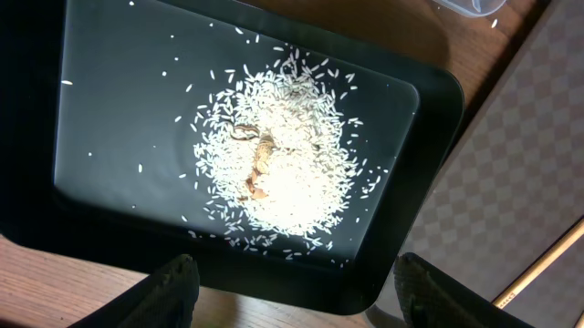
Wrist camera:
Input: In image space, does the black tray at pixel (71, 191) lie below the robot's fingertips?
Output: No.
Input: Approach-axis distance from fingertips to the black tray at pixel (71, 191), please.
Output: 12.3 cm.
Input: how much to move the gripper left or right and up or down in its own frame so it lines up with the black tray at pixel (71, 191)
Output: 17.1 cm to the left; 4.6 cm down.
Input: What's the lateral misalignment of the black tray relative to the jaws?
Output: 17.1 cm to the left.
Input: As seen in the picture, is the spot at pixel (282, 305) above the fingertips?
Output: No.
